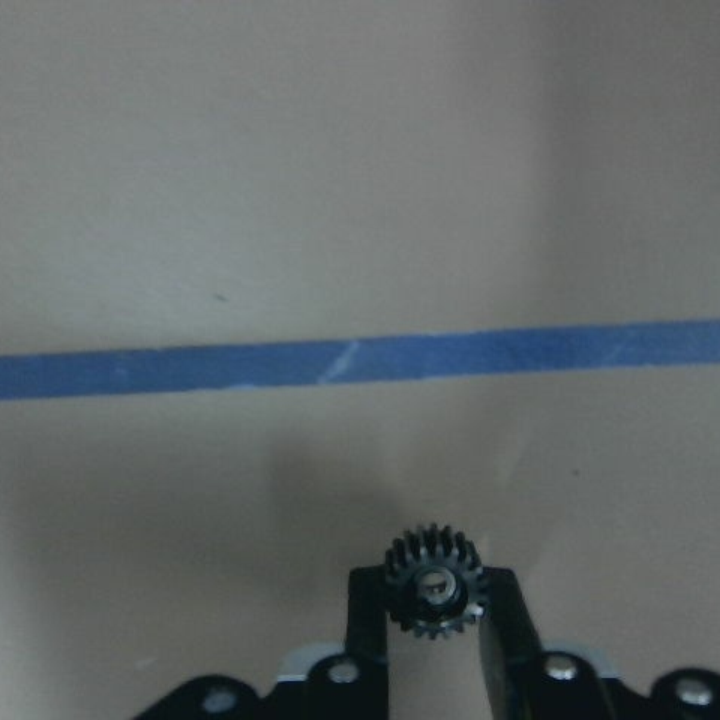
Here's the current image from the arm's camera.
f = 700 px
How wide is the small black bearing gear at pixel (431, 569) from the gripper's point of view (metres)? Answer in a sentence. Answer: Measured across, the small black bearing gear at pixel (431, 569) comes to 0.021 metres.
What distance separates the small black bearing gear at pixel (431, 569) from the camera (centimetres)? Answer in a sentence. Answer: In camera coordinates, the small black bearing gear at pixel (431, 569) has a depth of 14.9 centimetres.
